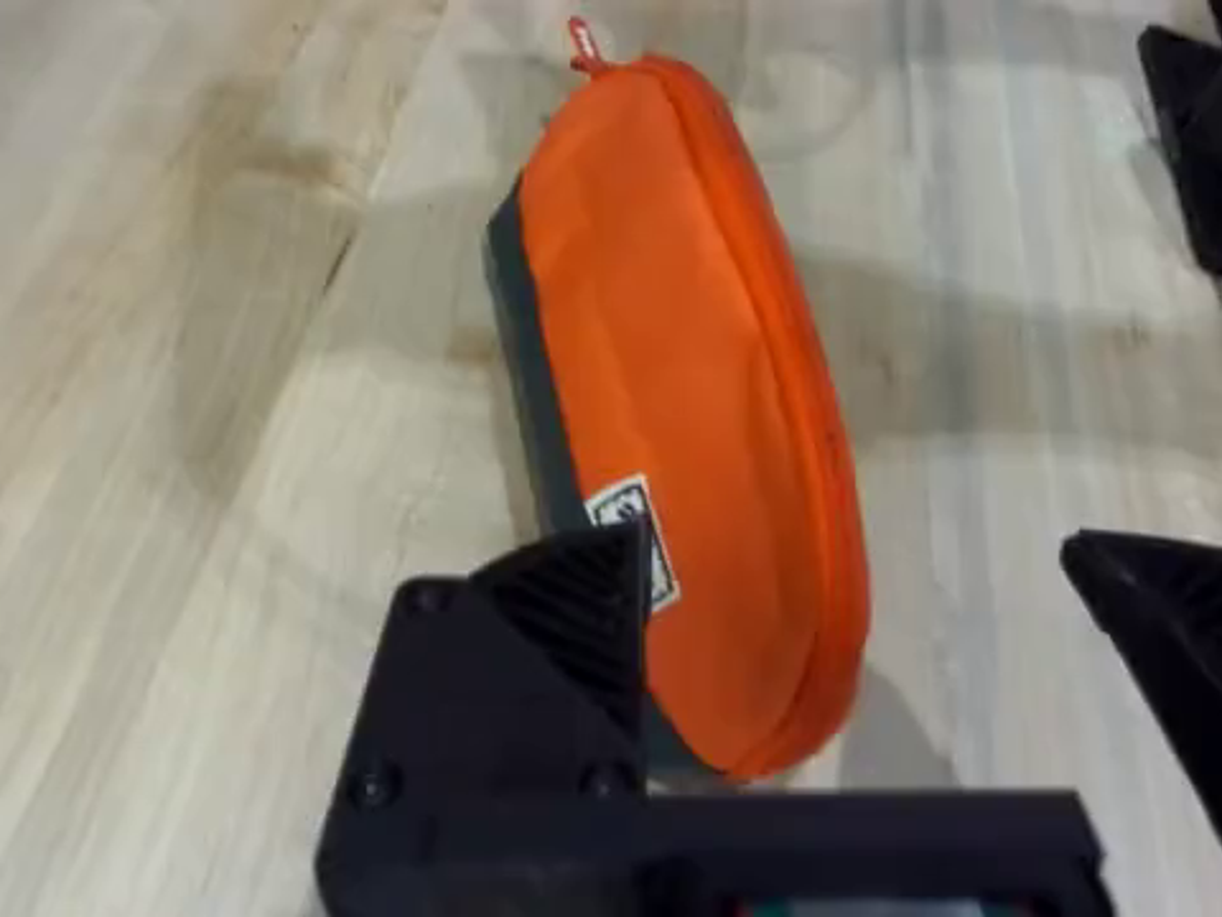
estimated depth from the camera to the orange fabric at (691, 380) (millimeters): 243
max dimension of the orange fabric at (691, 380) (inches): 8
